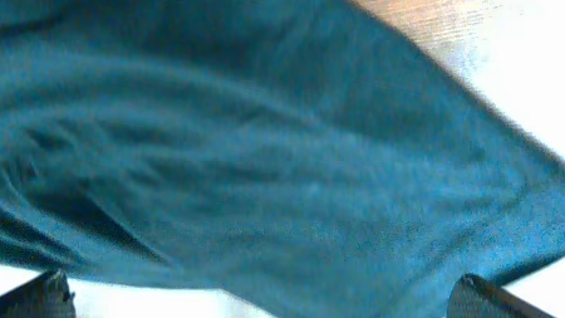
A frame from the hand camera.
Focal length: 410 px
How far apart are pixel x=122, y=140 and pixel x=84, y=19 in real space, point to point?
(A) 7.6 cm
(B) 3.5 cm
(A)
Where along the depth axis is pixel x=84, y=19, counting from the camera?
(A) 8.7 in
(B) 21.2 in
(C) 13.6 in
(A)
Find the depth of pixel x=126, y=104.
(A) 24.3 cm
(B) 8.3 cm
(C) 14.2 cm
(A)
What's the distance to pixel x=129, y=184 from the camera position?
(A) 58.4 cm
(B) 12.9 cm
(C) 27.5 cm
(C)
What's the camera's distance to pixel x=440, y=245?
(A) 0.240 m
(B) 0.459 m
(A)
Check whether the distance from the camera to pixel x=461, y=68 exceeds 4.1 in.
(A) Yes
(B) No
(A)
